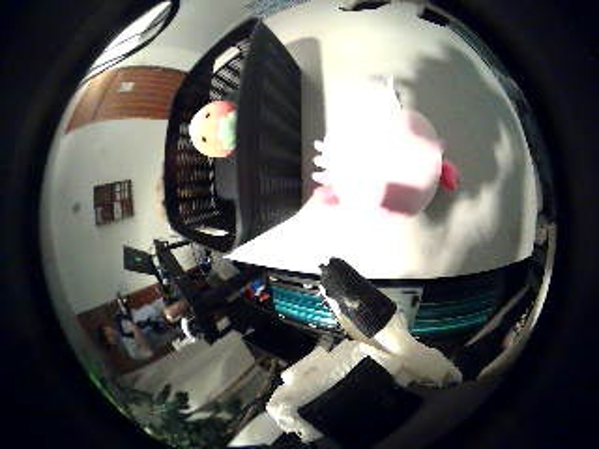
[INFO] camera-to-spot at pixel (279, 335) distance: 113.6 cm
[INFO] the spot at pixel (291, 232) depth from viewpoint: 26.2 cm
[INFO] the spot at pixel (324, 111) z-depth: 18.7 cm
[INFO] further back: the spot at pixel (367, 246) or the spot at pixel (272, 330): The spot at pixel (272, 330)
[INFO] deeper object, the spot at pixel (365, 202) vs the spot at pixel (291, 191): The spot at pixel (291, 191)
